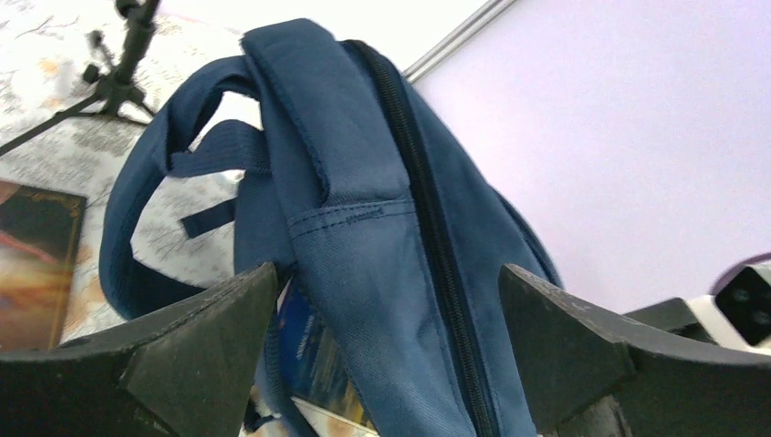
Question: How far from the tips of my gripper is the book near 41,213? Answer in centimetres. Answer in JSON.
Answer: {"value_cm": 37.7}

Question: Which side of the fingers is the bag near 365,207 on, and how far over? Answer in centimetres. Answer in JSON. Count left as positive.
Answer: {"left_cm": 0.7}

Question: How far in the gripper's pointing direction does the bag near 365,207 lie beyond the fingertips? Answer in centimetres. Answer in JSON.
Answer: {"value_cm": 3.1}

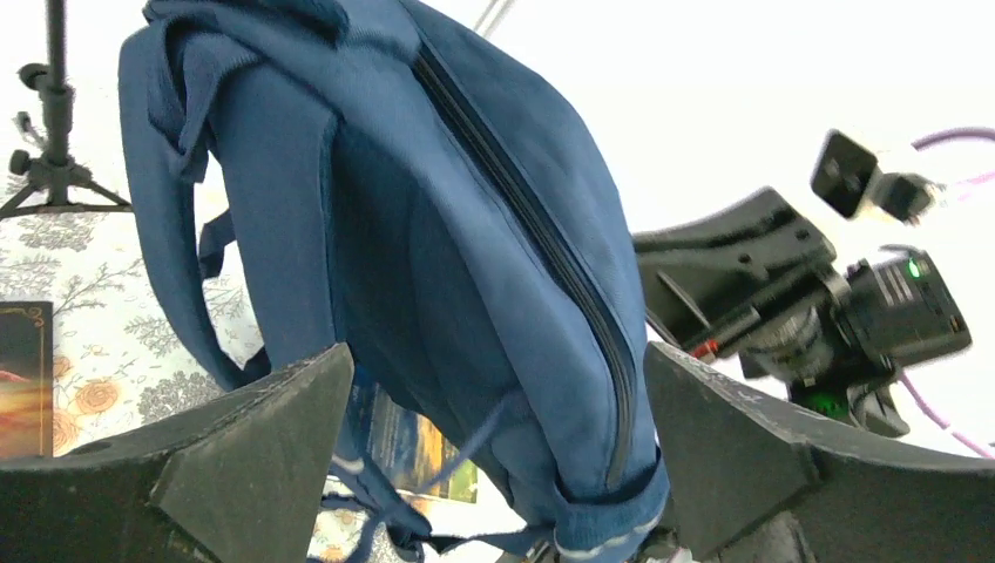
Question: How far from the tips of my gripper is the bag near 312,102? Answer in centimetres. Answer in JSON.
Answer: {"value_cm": 11.5}

